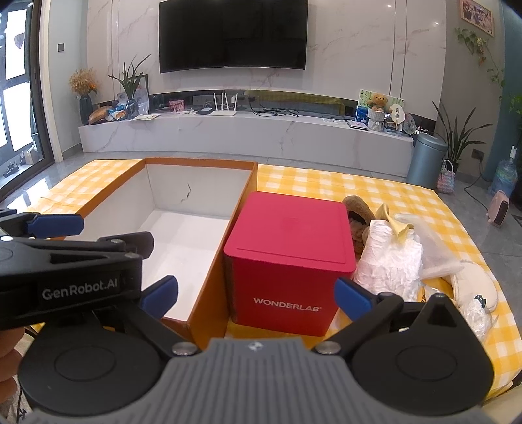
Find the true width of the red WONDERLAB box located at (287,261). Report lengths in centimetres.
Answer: 10.6 centimetres
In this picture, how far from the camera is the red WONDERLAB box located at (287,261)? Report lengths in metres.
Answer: 0.194 metres
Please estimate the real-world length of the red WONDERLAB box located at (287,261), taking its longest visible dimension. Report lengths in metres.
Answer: 0.152 metres
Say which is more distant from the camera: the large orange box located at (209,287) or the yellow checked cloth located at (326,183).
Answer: the yellow checked cloth
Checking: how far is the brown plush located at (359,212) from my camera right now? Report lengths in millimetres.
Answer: 316 millimetres
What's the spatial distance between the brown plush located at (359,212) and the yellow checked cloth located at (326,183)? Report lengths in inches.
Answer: 10.1 inches
